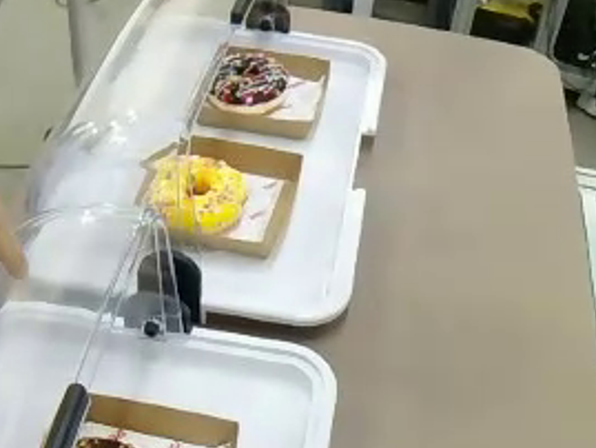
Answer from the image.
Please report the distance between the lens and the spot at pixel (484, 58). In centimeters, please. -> Approx. 105.0 cm
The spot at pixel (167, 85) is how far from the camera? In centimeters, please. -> Approx. 64.1 cm
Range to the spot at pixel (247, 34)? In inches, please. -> Approx. 38.8 in
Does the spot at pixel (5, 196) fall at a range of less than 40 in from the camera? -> No
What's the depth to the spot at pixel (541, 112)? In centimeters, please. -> Approx. 97.1 cm
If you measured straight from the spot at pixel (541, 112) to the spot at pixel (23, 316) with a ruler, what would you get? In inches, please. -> Approx. 28.1 in
